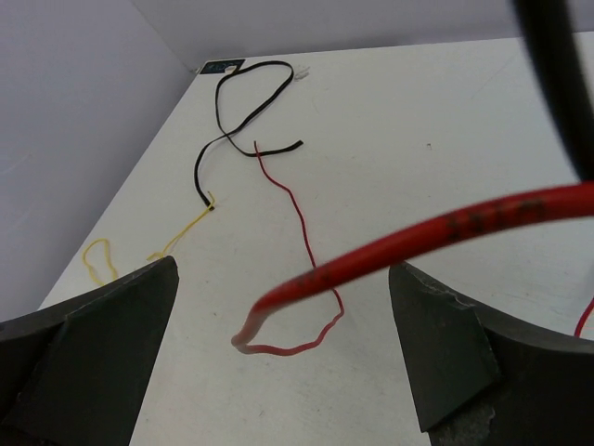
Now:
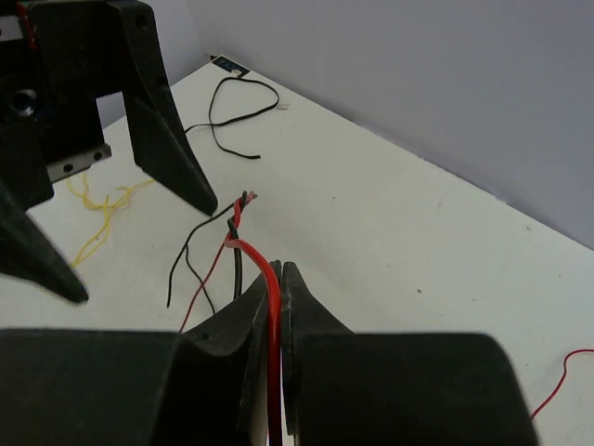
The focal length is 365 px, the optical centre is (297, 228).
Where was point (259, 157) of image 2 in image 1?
[301, 143]
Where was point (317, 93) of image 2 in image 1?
[337, 36]
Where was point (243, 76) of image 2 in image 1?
[240, 68]
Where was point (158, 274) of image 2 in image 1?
[235, 350]
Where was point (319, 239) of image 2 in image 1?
[440, 208]
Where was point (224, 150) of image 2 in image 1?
[253, 155]
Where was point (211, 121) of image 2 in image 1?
[224, 131]
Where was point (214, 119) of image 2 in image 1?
[227, 127]
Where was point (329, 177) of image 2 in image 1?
[408, 123]
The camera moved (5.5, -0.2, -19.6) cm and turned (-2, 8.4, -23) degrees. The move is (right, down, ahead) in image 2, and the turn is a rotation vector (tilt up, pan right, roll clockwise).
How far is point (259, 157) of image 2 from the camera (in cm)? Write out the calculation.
Match in image 1: (301, 143)
Lens distortion: small
With the camera's turn undone = (301, 143) rotated by (2, -8.4, 23) degrees = (284, 127)
Parallax in y = 127 − 157 = -30 px
Pixels from centre = 127 − 228 = -101 px
Depth = (focal length × move down − pixels from centre × move ahead) ÷ parallax = (365 × (-0.2) − (-101) × (-19.6)) ÷ (-30) = (-73 − 1979.6) ÷ (-30) = -2052.6 ÷ (-30) = 68.4 cm
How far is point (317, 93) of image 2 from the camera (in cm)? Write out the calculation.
Match in image 1: (337, 36)
Lens distortion: small
With the camera's turn undone = (337, 36) rotated by (2, -8.4, 23) degrees = (359, 44)
Parallax in y = 44 − 93 = -49 px
Pixels from centre = 44 − 228 = -184 px
Depth = (focal length × move down − pixels from centre × move ahead) ÷ parallax = (365 × (-0.2) − (-184) × (-19.6)) ÷ (-49) = (-73 − 3606.4) ÷ (-49) = -3679.4 ÷ (-49) = 75.1 cm
